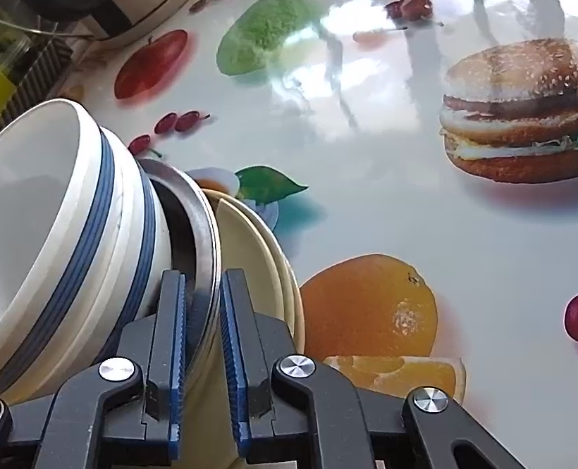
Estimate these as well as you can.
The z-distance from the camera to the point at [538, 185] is 15.3 cm.
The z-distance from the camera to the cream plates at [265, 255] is 15.6 cm.
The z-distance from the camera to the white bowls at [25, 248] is 15.2 cm.
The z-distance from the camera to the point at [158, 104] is 30.1 cm.
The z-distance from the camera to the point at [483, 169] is 16.8 cm.
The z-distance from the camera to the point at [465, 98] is 18.6 cm.
